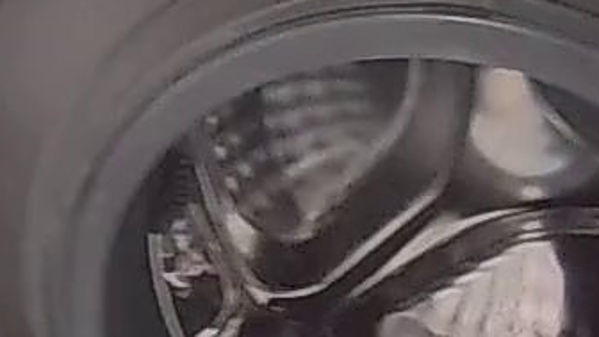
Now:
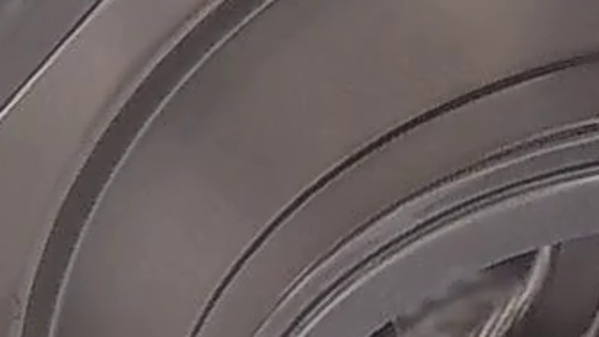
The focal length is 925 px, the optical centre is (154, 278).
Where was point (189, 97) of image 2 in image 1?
out of view
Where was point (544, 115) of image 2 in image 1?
out of view
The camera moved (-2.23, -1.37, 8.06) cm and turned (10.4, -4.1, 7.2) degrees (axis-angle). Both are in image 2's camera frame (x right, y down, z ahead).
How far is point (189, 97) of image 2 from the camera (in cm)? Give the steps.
Match in image 1: out of view, so can't triangulate
Depth: about 23.8 cm
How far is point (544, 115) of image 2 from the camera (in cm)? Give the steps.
Match in image 1: out of view, so can't triangulate
Depth: about 20.3 cm
